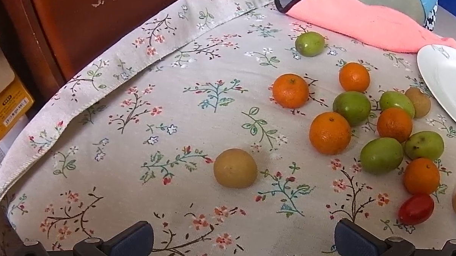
If the brown fruit at (421, 100) must leave the photo by the nearest side, which way does it travel, right or left?
A) right
B) left
A
Picture a shutter sliding up over the image from the bottom. Which gets covered first: the red cherry tomato at (417, 210) or the brown fruit at (421, 100)?
A) the brown fruit
B) the red cherry tomato
B
Would a robot that believes the brown fruit at (421, 100) is further left than the orange at (330, 130) in this view be mistaken?
A) no
B) yes
B
